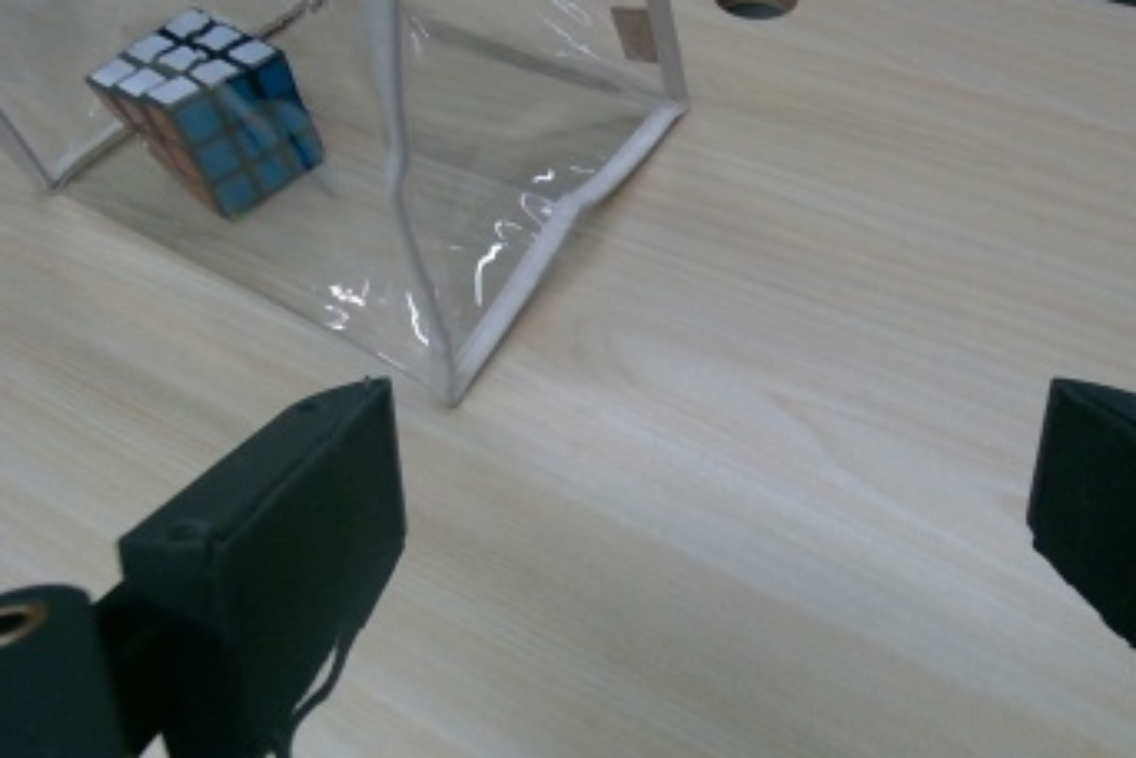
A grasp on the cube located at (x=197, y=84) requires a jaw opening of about 7.0 cm.
